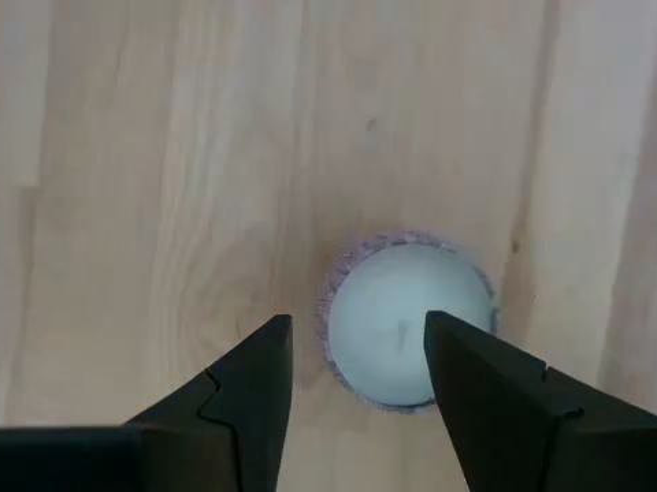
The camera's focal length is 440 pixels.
**Question:** What left-right shift would put the TCP in line with the white tealight @ (411, 324) (meters)?
**Answer:** 0.021 metres to the right to line up with the white tealight @ (411, 324).

**Question:** Compute the distance along the gripper's forward axis from the finger tips to the white tealight @ (411, 324). In meters, please.
**Answer:** 0.030 metres more.

